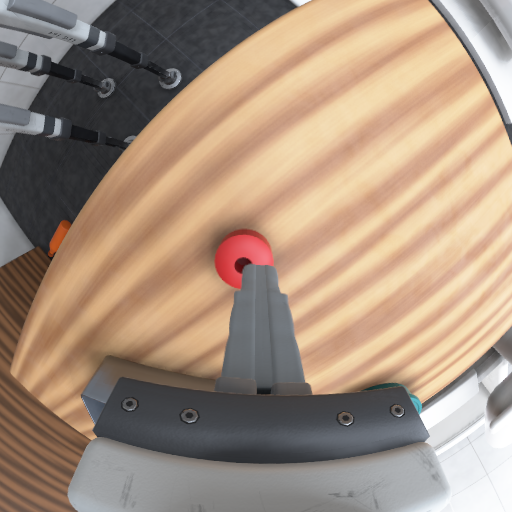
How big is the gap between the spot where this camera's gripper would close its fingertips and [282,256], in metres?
0.078

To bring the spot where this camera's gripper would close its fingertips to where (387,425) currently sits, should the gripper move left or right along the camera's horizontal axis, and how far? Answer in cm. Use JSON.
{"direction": "right", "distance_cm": 3.0}

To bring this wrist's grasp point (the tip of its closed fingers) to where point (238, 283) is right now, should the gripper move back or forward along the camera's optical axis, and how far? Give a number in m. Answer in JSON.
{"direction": "forward", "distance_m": 0.055}

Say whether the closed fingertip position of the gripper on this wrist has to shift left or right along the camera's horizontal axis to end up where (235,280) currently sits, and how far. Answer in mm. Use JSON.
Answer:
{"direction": "left", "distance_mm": 20}

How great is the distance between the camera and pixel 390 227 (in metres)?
0.230

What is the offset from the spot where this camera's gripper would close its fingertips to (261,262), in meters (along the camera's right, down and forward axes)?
(0.002, -0.008, 0.048)

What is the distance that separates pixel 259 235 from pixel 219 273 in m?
0.049

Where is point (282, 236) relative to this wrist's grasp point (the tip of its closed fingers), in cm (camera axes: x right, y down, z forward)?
(2.2, -3.2, 6.6)

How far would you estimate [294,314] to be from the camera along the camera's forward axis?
0.265 metres

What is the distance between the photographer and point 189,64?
0.800m

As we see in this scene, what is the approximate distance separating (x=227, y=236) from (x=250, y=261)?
33 mm

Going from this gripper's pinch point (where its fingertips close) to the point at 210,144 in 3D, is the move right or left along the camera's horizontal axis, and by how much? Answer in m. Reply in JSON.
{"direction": "left", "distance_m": 0.042}

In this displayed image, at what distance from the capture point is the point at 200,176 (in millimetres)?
214

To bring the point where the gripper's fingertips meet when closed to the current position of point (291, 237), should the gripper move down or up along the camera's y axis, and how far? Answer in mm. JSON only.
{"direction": "up", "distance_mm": 31}

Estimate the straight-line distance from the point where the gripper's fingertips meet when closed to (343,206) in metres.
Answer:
0.114

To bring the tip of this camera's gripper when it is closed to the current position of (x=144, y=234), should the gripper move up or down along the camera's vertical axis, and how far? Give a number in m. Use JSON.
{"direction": "up", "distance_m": 0.035}

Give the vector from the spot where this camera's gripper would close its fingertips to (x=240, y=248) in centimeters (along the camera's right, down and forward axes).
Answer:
(-1.5, -2.0, 4.3)

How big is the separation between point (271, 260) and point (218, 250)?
4.7 centimetres

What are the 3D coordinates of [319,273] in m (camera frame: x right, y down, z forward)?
(0.064, 0.018, 0.247)

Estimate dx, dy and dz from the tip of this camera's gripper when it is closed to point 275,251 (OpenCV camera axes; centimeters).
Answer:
(1.6, -1.8, 7.2)
